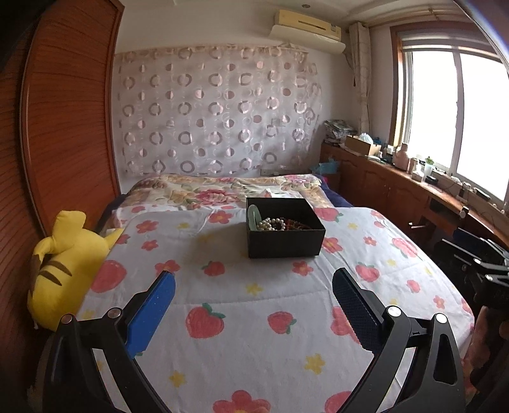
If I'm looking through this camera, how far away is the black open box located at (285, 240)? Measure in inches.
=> approximately 12.2 inches
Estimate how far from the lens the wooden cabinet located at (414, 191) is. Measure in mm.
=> approximately 1063 millimetres
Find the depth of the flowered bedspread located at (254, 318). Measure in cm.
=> approximately 22.5 centimetres
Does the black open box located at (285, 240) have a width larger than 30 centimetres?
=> nope
